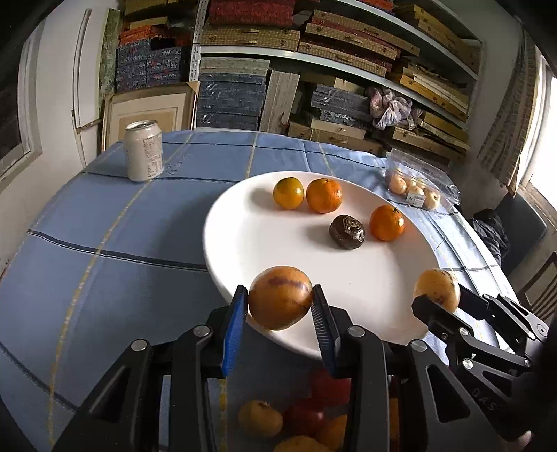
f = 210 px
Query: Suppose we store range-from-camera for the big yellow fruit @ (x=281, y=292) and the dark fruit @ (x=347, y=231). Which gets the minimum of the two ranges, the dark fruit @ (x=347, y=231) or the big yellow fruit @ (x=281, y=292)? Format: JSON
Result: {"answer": "the big yellow fruit"}
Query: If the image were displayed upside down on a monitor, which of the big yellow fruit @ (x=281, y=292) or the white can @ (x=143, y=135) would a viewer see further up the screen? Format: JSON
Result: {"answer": "the big yellow fruit"}
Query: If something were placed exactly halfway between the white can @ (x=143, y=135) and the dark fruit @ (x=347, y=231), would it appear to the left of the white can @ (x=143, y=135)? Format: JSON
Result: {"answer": "no"}
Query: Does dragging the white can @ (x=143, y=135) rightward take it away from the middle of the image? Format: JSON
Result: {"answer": "no"}
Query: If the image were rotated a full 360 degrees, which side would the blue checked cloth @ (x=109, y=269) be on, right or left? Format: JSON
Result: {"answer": "left"}
